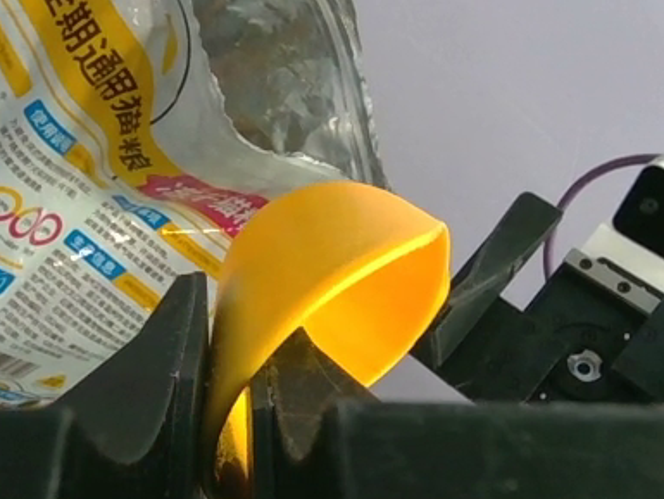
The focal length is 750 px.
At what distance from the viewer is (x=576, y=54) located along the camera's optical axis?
2.797 feet

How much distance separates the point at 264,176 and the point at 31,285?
0.412 ft

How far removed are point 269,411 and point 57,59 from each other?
238 millimetres

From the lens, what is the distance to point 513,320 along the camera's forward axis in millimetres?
374

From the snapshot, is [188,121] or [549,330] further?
[549,330]

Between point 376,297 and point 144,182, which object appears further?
point 144,182

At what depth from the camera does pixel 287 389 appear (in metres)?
0.090

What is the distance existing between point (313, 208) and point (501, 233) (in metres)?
0.246

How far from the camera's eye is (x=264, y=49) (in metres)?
0.401

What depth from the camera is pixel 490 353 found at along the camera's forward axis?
0.371 metres

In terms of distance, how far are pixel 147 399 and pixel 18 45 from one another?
243 millimetres

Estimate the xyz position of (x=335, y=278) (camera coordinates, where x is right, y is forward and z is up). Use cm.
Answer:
(0.0, 11.7, -0.4)

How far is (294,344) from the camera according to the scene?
0.352 feet

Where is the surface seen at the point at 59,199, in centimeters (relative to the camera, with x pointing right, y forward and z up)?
(-12.2, 32.1, 2.2)

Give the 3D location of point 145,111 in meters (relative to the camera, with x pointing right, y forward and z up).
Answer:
(-0.075, 0.291, 0.056)

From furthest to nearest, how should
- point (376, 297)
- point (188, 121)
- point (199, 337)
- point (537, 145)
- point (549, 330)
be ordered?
point (537, 145) → point (549, 330) → point (188, 121) → point (376, 297) → point (199, 337)

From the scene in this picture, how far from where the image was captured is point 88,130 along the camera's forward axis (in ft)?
0.974

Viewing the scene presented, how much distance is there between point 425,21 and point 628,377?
2.129ft

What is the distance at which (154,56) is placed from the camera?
276mm

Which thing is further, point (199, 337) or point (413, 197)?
point (413, 197)

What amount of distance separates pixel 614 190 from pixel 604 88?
4.38 inches

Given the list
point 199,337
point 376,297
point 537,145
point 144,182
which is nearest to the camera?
point 199,337

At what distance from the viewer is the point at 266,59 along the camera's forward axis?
403 mm
